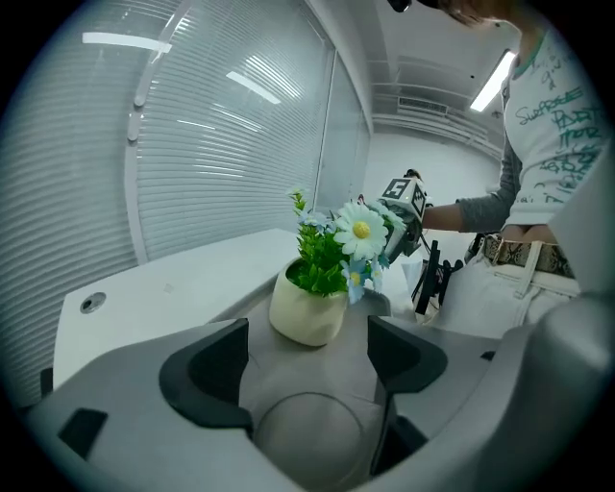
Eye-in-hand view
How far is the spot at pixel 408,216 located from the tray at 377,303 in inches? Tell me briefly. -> Close to 7.0 inches.
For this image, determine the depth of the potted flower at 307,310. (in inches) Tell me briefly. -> Approximately 6.0 inches.
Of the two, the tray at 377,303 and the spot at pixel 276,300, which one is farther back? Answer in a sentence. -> The more distant is the tray at 377,303.
